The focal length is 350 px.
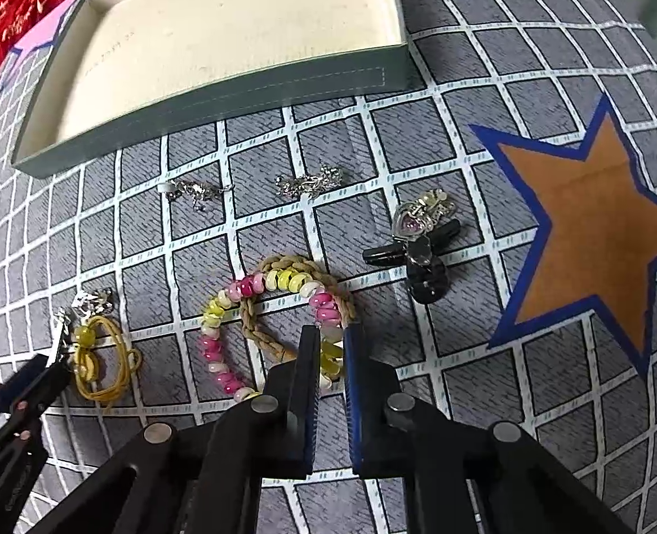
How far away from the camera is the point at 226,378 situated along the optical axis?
0.15 meters

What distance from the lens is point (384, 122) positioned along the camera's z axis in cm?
16.0

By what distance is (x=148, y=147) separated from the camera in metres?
0.19

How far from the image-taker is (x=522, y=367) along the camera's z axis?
0.439 feet

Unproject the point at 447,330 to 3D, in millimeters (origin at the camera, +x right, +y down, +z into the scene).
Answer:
(51, 28, 142)

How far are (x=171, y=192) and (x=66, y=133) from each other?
14.5cm

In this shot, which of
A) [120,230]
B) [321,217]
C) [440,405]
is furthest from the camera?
[120,230]

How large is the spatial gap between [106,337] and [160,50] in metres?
0.20

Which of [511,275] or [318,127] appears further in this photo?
[318,127]

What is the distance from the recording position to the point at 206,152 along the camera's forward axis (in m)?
0.18

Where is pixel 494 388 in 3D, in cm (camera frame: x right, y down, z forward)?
(7.3, 5.4, 13.4)

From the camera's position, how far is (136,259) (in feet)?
0.58

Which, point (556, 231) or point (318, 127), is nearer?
point (556, 231)

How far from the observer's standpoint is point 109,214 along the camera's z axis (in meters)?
0.18

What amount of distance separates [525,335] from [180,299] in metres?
0.17

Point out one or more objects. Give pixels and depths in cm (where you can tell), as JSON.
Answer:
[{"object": "empty tray", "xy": [202, 111], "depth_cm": 16.6}, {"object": "beaded bracelet", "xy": [276, 315]}]

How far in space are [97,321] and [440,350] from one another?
189mm

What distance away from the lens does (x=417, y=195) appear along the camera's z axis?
0.15m
